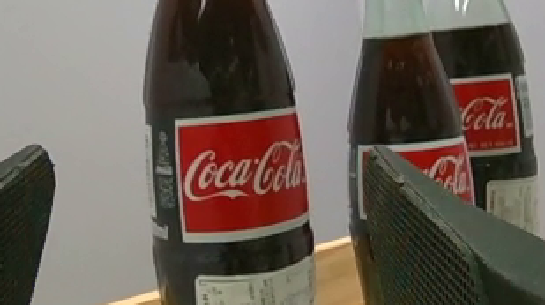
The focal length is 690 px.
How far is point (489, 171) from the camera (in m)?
0.39
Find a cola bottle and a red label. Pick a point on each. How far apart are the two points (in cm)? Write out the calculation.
Cola bottle: at (473, 30), depth ≈ 39.6 cm
Red label: at (242, 180), depth ≈ 24.8 cm
Gap across the image ≈ 14.9 cm
Depth gap = 39.6 − 24.8 = 14.8 cm
Straight-line distance = √(gap across the image² + depth gap²) = √(14.9² + 14.8²) = 21.0 cm
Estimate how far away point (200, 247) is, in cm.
24.9
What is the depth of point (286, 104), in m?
0.26
